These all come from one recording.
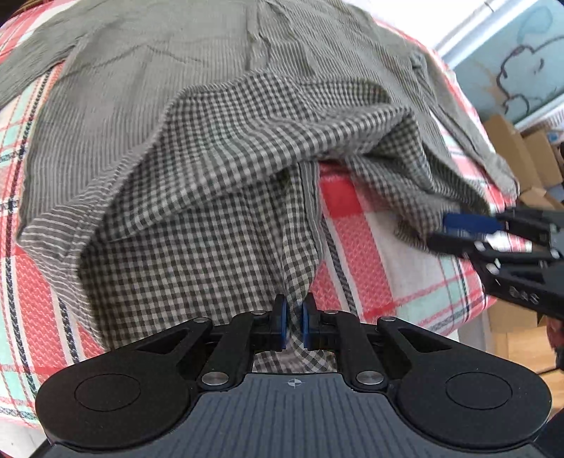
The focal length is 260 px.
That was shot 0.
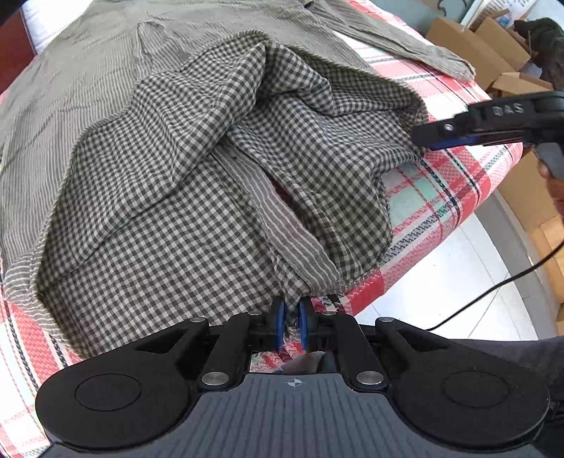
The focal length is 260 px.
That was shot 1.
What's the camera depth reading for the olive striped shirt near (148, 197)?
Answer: around 16.5 centimeters
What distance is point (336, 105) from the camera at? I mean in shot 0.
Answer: around 21.2 centimeters
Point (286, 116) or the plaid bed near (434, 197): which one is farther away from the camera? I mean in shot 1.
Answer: the plaid bed near (434, 197)
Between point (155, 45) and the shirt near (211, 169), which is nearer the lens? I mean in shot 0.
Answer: the shirt near (211, 169)
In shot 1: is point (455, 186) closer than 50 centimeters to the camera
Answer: yes
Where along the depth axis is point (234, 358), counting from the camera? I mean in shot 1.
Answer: around 6.9 centimeters
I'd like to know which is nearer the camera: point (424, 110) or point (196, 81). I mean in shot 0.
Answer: point (196, 81)
